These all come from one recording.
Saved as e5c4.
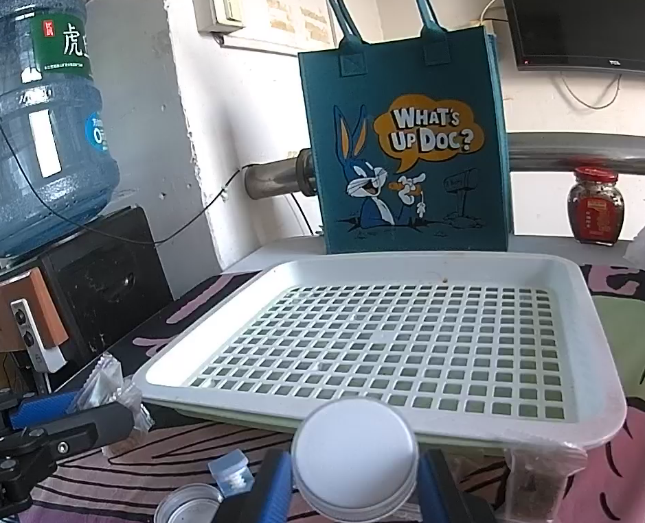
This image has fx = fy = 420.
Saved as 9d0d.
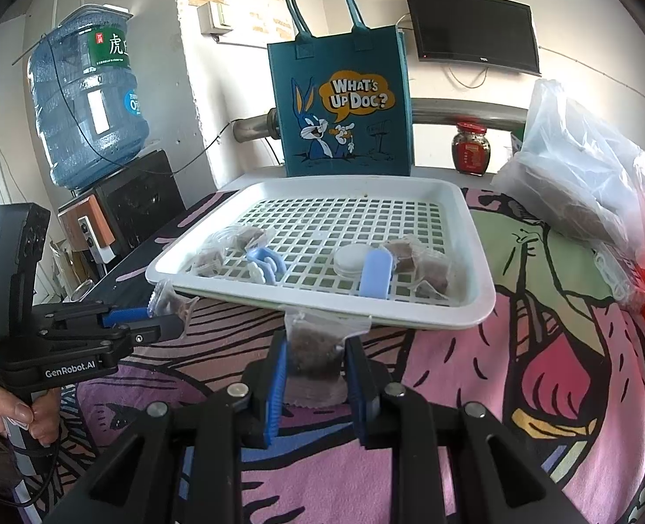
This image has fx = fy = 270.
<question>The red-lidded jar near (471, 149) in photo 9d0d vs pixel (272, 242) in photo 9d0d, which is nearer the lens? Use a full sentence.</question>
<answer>Depth-wise, of the red-lidded jar near (471, 149) in photo 9d0d and pixel (272, 242) in photo 9d0d, the nearer is pixel (272, 242) in photo 9d0d.</answer>
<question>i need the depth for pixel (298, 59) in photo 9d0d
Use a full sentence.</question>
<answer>Pixel (298, 59) in photo 9d0d appears at a camera distance of 40.8 cm.</answer>
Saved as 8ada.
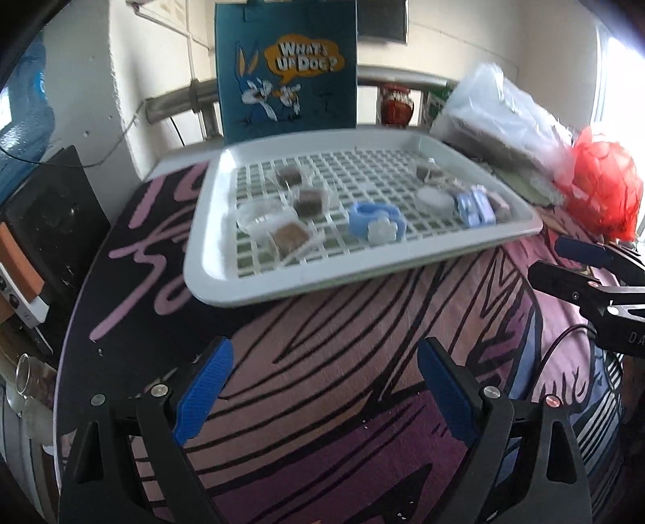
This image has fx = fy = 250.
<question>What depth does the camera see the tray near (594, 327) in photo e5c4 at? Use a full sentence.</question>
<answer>Measured from the camera, the tray near (594, 327) in photo e5c4 is 23.1 cm away.</answer>
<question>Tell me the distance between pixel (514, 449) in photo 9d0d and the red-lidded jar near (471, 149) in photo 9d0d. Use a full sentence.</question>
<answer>Measured in 3D, the distance from pixel (514, 449) in photo 9d0d to the red-lidded jar near (471, 149) in photo 9d0d is 52.3 cm.</answer>
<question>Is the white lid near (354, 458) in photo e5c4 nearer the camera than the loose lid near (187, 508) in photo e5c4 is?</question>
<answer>Yes</answer>
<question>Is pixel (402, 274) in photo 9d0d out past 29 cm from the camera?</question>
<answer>No</answer>
